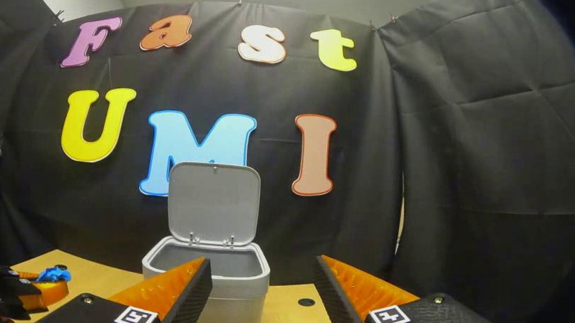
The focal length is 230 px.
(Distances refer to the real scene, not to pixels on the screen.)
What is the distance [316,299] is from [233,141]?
2.119ft

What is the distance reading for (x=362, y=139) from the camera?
0.792m

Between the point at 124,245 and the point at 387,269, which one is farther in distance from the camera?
the point at 387,269

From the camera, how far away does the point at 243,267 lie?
0.448 m

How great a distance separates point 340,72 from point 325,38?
0.651ft

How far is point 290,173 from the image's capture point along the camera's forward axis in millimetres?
715

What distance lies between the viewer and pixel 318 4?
0.885 metres

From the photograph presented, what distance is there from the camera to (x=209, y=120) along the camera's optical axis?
65.6 cm

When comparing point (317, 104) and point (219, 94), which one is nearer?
point (219, 94)

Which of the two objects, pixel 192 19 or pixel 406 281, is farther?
pixel 192 19

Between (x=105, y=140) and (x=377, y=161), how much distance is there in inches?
36.63

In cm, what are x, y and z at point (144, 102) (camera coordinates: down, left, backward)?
(-22.3, 46.3, -61.3)

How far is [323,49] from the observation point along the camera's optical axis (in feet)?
2.663

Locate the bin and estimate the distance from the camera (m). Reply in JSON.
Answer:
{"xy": [232, 321], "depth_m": 0.260}

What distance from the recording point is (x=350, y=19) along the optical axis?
2.966 ft

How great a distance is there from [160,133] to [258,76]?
1.286 feet

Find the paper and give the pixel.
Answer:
[54,273]

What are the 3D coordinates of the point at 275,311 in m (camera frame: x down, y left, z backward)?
(0.503, 0.022, -0.531)

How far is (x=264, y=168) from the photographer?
68.8 centimetres
